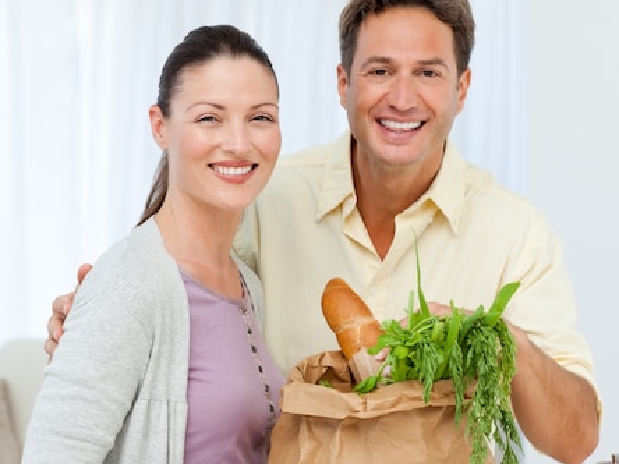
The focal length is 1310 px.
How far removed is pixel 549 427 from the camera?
1.93 m

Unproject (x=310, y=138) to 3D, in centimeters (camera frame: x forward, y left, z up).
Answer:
(515, 0, 37)

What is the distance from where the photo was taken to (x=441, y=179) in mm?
2159

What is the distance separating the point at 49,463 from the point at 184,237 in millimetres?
371

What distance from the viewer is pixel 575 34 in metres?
4.11

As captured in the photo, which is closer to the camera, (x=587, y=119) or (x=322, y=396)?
(x=322, y=396)

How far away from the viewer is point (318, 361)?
1599 millimetres

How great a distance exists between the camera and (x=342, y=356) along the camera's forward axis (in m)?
1.63

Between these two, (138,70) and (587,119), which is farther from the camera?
(138,70)

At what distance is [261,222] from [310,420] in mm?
733

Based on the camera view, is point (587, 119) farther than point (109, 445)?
Yes

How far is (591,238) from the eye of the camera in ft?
13.3

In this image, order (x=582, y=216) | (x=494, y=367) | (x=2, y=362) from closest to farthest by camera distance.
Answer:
(x=494, y=367) < (x=582, y=216) < (x=2, y=362)

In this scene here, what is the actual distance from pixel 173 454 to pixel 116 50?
4.01m

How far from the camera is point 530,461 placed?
4125mm

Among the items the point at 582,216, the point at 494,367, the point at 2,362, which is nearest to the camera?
the point at 494,367

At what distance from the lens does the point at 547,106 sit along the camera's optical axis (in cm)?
414

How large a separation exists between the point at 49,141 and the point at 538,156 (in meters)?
2.29

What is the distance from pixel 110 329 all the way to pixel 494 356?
0.46 meters

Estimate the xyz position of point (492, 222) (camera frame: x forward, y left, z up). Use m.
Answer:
(2.16, -0.30, 0.02)

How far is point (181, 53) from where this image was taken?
1748 mm

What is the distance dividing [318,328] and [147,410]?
54cm

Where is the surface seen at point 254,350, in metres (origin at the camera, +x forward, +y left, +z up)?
(1.76, 0.07, -0.16)
